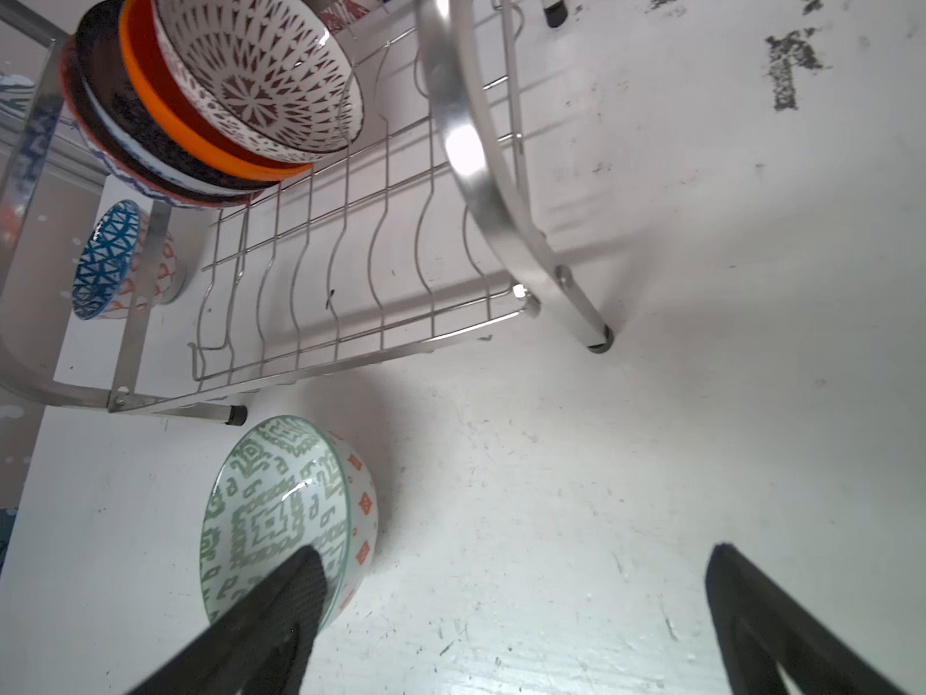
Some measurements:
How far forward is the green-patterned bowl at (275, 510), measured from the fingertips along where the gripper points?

Around 12.5 cm to go.

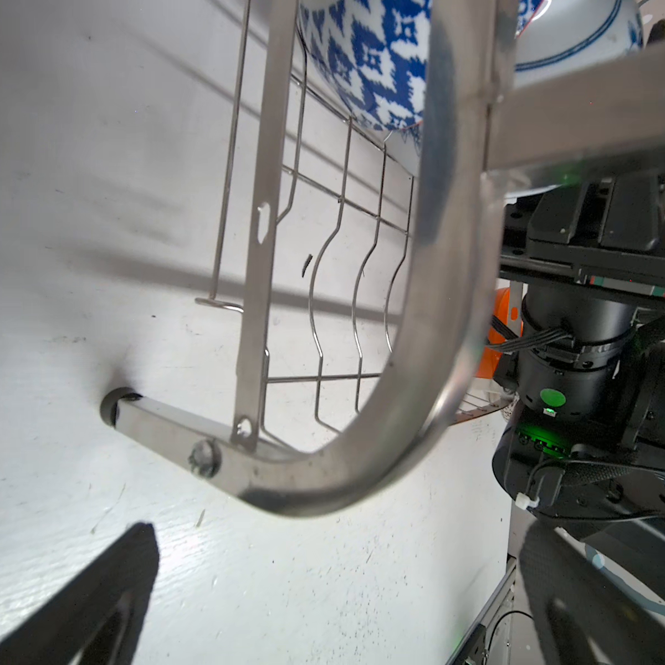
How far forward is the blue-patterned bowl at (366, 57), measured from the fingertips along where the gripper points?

Around 9.8 cm to go.

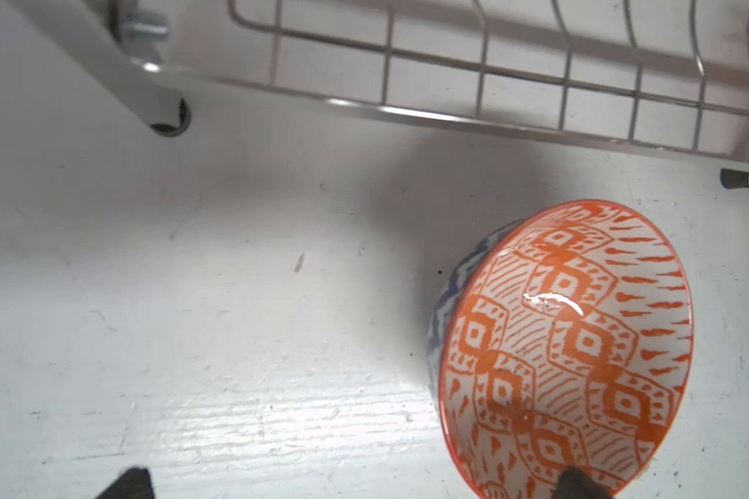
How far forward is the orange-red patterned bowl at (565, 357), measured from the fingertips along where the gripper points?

Around 9.4 cm to go.

